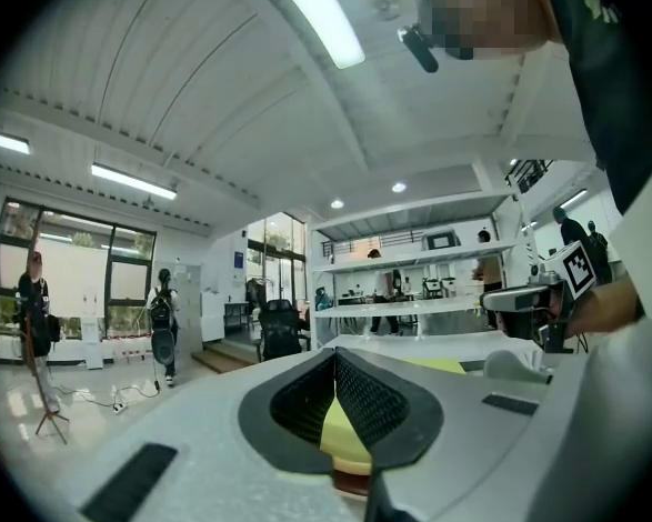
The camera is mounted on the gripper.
Query: How much distance separates the camera from the spot at [198, 268], in m?
Result: 3.01 meters from the camera.
Query: How much distance separates the camera from the spot at [271, 325], in m?
Result: 1.91 meters from the camera.
Query: How much distance separates the camera from the spot at [226, 303], in m?
Result: 3.61 meters from the camera.
Query: How much distance separates the camera from the spot at [425, 224], in m?
Result: 1.68 meters from the camera.
Query: How much distance separates the camera from the spot at [194, 328], in m?
Result: 2.69 meters from the camera.
Query: How much distance separates the camera from the spot at [211, 272], in m?
Result: 3.61 meters from the camera.
Query: If I drew a straight line from the spot at [304, 136] to the spot at [198, 268], how long would it be, in m?
Result: Around 3.17 meters.
